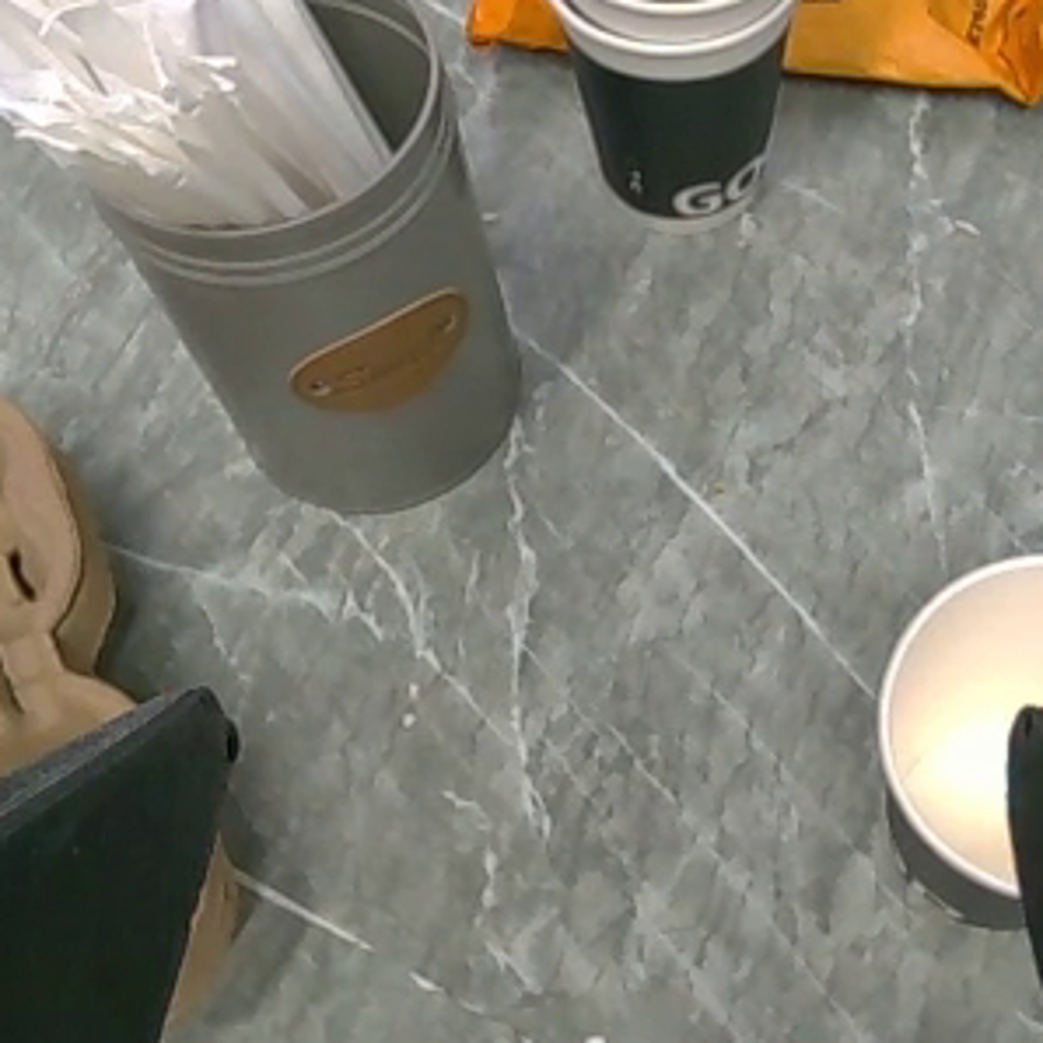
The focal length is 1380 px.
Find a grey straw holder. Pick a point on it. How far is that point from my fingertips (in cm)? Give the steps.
Where the fingertips would meet: pixel (609, 735), depth ≈ 14.9 cm
Grey straw holder: pixel (344, 327), depth ≈ 38.9 cm
Forward = object depth - fingertip depth = 38.9 - 14.9 = 24.0 cm
Right of the fingertips ≈ -8.5 cm
Down from the fingertips ≈ -8.7 cm
Straight-line distance = sqrt(forward^2 + right^2 + down^2) = sqrt(24.0^2 + (-8.5)^2 + (-8.7)^2) = 26.9 cm
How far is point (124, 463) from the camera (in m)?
0.500
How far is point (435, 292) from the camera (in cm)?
40.4
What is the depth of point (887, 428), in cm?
49.3
